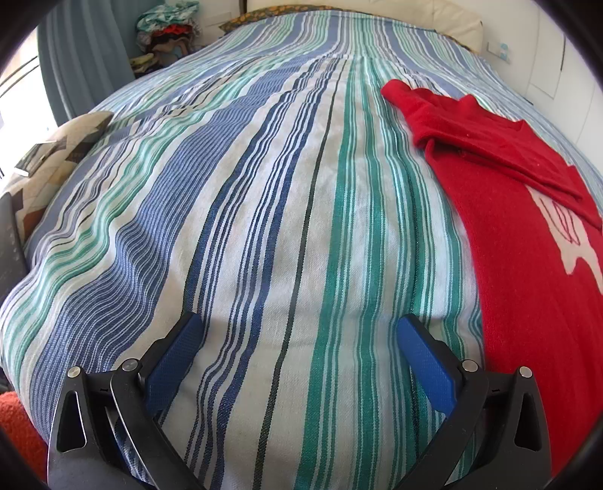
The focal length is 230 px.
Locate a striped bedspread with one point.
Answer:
(263, 210)
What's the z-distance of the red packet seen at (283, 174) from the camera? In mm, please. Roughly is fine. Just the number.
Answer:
Red packet not visible.
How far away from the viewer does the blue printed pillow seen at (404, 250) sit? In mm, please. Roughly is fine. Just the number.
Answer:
Not in this picture.
